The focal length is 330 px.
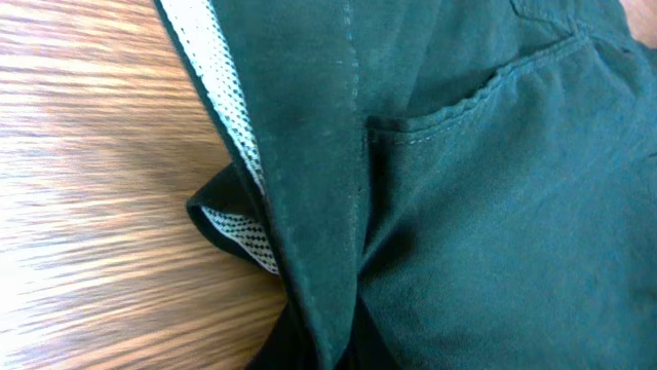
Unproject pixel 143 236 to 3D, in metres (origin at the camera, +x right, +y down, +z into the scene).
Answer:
(-0.046, 0.013, 0.082)

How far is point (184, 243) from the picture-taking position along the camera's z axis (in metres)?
0.087

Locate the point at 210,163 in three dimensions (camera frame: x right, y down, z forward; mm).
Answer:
(-33, -6, 92)

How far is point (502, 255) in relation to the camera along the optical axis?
0.156m

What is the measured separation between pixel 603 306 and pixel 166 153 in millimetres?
253

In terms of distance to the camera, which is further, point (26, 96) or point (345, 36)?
point (345, 36)

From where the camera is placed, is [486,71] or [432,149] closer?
[432,149]

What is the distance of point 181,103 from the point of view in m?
0.088

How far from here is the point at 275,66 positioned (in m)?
0.098

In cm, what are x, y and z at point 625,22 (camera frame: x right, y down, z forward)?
(26.2, -14.5, 29.2)

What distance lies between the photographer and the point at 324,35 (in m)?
0.111

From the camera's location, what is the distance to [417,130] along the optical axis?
129 mm

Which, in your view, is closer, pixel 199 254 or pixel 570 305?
pixel 199 254

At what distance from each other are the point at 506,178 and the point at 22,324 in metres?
0.178

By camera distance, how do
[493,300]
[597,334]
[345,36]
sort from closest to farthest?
[345,36] → [493,300] → [597,334]

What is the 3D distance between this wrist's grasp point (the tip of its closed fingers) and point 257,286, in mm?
21

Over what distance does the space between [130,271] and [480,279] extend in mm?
132

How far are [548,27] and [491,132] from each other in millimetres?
110

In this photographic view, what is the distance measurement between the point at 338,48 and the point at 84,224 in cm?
9.0

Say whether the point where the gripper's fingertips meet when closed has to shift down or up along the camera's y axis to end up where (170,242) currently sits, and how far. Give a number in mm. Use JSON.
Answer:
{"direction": "up", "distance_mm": 19}

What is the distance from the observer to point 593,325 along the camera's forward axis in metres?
0.191

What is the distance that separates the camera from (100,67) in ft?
0.258

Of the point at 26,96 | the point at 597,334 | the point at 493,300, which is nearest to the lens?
the point at 26,96

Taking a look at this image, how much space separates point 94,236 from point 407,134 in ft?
0.338

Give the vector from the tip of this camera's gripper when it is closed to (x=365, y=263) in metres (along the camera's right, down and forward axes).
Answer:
(0.014, -0.007, 0.020)

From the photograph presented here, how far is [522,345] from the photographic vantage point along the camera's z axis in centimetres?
15.3

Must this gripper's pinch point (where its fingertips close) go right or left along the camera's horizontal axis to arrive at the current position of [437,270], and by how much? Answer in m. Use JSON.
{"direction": "right", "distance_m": 0.043}
